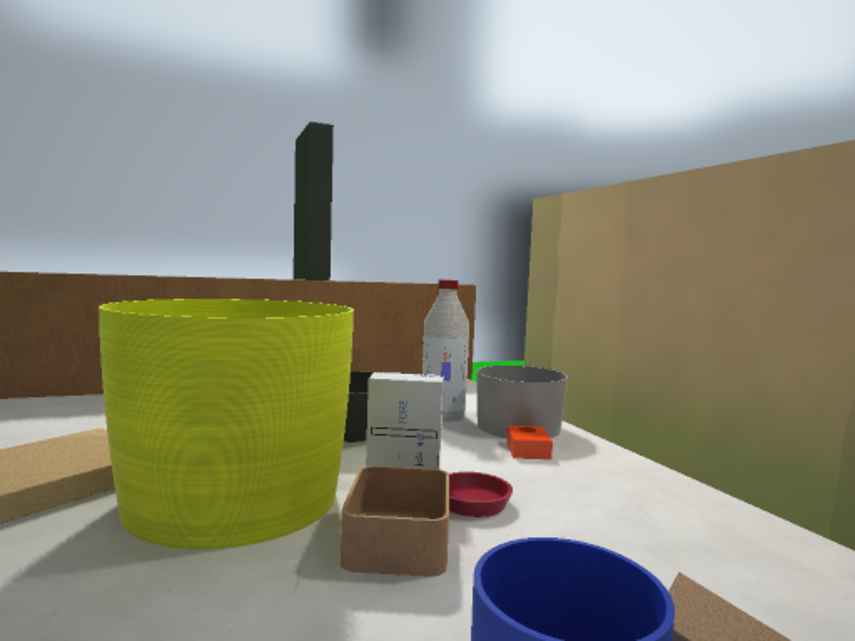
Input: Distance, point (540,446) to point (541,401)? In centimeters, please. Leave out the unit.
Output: 8.2
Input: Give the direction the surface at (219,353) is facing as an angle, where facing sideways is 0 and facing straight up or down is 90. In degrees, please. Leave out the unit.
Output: 1
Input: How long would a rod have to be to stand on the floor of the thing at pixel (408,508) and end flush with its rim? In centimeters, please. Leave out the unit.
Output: 4.0
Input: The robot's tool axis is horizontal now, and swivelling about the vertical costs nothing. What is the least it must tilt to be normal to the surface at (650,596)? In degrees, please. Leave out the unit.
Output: 1
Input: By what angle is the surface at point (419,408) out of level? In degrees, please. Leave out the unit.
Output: 90
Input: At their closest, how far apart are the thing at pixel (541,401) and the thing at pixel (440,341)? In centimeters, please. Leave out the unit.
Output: 2.1
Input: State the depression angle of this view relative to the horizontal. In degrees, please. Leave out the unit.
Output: 5
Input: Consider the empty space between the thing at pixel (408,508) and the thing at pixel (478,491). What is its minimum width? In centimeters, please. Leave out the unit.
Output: 0.6
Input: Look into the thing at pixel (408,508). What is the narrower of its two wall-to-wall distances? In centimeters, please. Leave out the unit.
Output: 7.5
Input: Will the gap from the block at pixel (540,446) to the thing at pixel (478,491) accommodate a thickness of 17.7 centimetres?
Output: no
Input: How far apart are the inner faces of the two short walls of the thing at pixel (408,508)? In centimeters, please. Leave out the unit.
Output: 9.7
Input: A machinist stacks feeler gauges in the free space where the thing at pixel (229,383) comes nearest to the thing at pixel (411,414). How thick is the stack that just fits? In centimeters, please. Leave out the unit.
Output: 2.2
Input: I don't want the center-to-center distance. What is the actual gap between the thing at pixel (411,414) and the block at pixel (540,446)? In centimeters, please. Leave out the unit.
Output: 11.4
